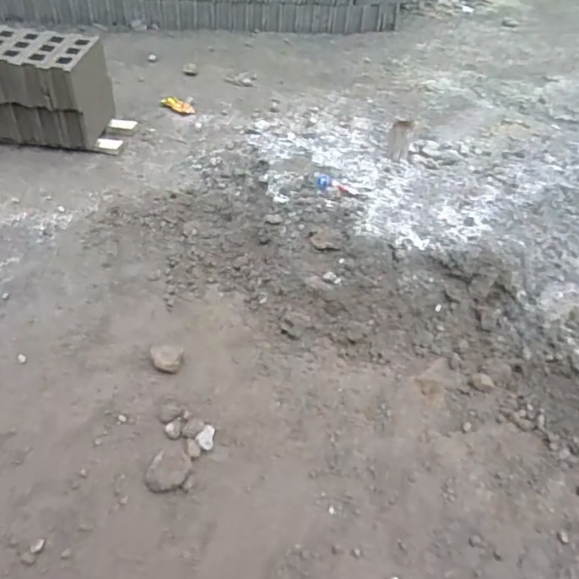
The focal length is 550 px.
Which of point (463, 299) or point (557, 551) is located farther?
point (463, 299)

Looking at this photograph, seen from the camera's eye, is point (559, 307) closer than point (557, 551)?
No

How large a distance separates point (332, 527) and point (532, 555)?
1.814ft

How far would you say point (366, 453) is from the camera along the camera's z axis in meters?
1.696

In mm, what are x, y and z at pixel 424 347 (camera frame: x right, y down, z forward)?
(495, 211, 1997)

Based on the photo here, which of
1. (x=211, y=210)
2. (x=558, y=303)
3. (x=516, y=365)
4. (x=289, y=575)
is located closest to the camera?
(x=289, y=575)

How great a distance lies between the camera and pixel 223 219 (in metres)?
2.373

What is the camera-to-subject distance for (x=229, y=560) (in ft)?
4.684

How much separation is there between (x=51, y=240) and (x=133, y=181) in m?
0.571

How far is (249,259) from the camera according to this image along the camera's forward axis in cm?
220.1

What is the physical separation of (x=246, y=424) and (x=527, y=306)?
1113 millimetres

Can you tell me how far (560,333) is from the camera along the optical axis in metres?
1.957

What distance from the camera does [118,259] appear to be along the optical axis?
2237mm

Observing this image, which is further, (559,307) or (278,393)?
(559,307)

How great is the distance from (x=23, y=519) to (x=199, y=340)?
0.761m

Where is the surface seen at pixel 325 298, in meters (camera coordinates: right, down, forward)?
(0.132, 0.033, 2.008)

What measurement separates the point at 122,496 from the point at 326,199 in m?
1.351

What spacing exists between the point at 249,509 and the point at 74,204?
1.674m

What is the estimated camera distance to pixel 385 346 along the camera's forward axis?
1.971 metres

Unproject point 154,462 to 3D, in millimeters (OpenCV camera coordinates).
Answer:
(-387, 493, 1563)

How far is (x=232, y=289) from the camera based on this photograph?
2172 mm

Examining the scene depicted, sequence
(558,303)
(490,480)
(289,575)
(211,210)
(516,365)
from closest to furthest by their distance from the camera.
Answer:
(289,575) → (490,480) → (516,365) → (558,303) → (211,210)

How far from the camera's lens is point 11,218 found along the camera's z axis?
242.9cm
